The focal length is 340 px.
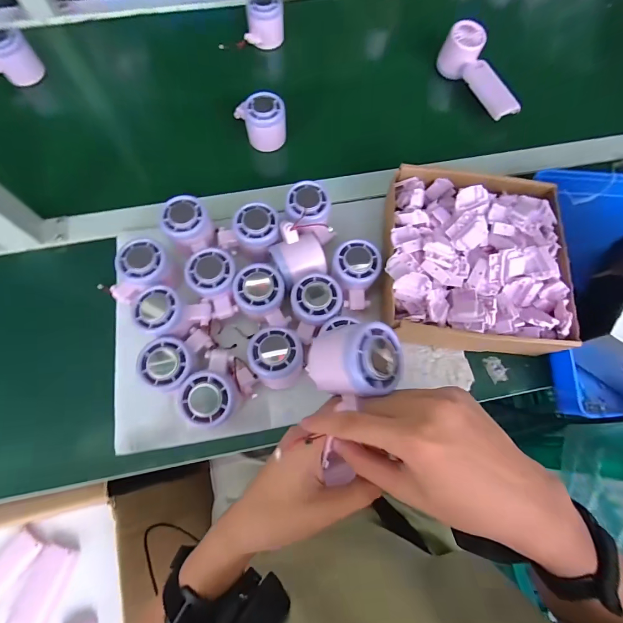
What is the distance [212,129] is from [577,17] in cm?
98.9

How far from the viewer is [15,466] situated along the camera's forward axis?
510mm

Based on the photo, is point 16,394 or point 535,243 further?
point 16,394

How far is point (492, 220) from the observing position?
1.236ft

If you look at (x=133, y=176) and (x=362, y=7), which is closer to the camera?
(x=362, y=7)

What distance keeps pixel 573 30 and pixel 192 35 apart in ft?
3.284

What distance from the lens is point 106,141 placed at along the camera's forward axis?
769mm

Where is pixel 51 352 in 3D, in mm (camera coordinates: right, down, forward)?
(-447, 71, 589)

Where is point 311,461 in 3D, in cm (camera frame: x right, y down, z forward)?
(0.0, 11.1, 25.1)

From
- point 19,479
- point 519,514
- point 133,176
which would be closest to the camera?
point 519,514

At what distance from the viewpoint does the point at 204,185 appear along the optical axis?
0.964 metres

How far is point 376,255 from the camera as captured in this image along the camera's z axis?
1.283 feet

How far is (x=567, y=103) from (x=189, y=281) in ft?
4.406

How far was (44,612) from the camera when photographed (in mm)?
419

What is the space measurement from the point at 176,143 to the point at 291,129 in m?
0.291

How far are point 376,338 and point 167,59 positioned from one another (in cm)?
84.7

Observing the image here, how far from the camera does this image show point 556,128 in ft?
3.767

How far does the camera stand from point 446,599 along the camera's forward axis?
0.265 meters

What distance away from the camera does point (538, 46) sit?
100.9 centimetres

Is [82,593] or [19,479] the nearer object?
[82,593]

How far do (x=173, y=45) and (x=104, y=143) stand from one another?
25.8cm

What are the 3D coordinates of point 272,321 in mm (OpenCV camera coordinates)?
(-43, 12, 388)

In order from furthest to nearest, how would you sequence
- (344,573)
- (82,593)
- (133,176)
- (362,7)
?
(133,176) > (362,7) > (82,593) > (344,573)
